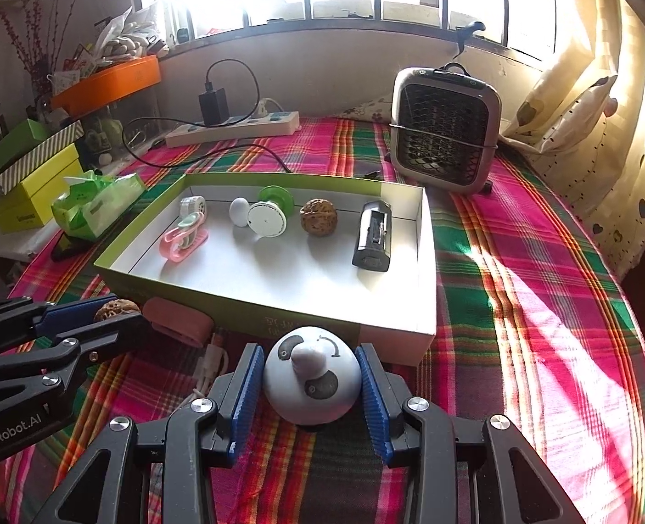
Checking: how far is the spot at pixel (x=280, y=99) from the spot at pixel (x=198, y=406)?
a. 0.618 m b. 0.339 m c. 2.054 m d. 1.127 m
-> a. 0.618 m
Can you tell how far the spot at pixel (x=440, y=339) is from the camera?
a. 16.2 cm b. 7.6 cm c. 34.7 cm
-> a. 16.2 cm
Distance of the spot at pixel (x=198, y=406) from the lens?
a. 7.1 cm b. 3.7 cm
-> a. 7.1 cm
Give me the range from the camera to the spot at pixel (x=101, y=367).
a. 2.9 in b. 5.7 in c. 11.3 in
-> b. 5.7 in
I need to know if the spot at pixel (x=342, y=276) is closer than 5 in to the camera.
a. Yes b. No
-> b. No
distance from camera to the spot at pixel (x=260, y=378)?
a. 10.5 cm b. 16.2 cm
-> a. 10.5 cm
